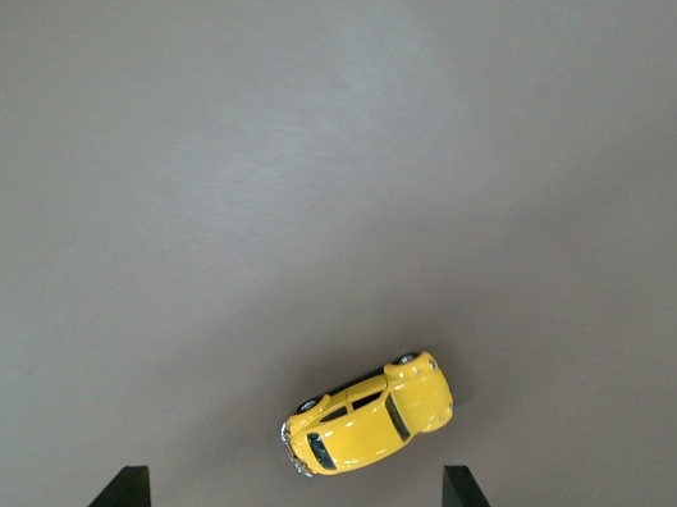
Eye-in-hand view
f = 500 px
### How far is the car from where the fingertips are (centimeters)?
~12.9cm

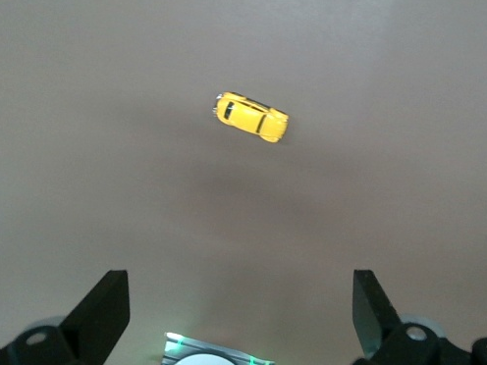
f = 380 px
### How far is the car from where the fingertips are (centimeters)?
~38.4cm

